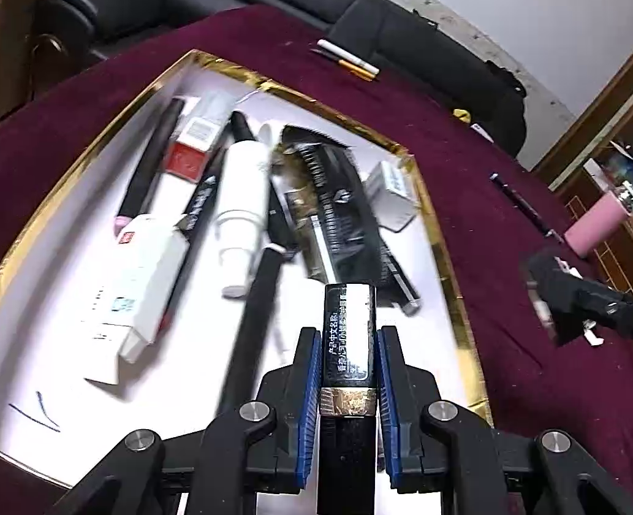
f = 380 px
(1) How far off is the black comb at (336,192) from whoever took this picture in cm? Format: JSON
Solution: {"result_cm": 22.6}
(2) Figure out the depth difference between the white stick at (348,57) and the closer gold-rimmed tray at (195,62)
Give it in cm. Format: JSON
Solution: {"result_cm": 32.8}
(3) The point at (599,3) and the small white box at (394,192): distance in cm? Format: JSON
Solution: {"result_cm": 194.0}
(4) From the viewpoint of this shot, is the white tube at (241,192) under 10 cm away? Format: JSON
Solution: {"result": false}
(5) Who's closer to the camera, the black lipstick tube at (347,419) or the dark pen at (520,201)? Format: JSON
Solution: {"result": "black lipstick tube"}
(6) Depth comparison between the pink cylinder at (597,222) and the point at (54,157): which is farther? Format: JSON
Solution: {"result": "pink cylinder at (597,222)"}
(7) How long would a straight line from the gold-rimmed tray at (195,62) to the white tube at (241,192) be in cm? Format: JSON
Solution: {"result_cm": 14.5}
